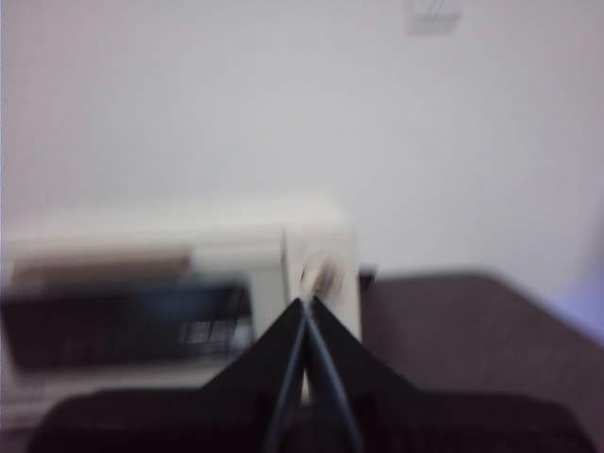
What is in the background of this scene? A plain, pale wall
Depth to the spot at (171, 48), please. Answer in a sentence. That's 26.7in.
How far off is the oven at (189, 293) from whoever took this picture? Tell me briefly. Roughly 15.0in.
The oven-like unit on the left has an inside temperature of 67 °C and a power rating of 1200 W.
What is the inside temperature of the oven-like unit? 67 °C
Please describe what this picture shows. A blurry view shows a white, oven-like unit with a dark front panel and a knob, standing before a pale wall, with dark gripper fingers at the bottom and a dark area on the right.
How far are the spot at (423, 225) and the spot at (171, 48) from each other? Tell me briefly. Roughly 20.9in.
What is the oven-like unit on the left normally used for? Heating or cooking food
